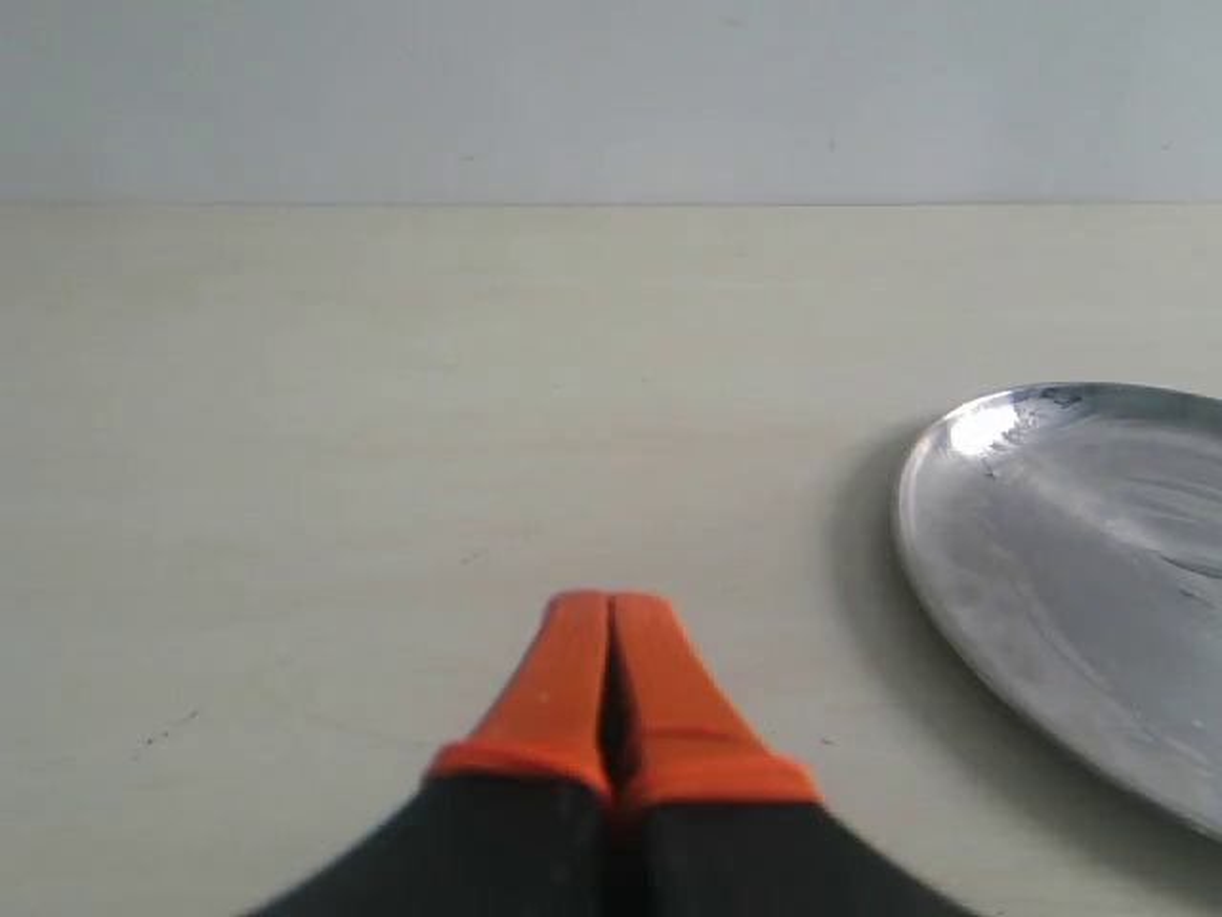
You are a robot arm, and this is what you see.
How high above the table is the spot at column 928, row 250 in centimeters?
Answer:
0.0 centimetres.
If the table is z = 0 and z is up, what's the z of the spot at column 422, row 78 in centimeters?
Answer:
8.5 centimetres.
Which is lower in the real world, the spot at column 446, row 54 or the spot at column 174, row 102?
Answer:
The spot at column 174, row 102.
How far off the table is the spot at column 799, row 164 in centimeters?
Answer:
2.9 centimetres.
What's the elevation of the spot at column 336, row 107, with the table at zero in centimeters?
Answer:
6.7 centimetres.
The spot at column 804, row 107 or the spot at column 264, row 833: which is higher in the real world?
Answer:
The spot at column 804, row 107.
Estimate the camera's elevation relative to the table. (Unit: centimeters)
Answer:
26.1 centimetres.
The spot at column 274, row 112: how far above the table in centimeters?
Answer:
6.3 centimetres.
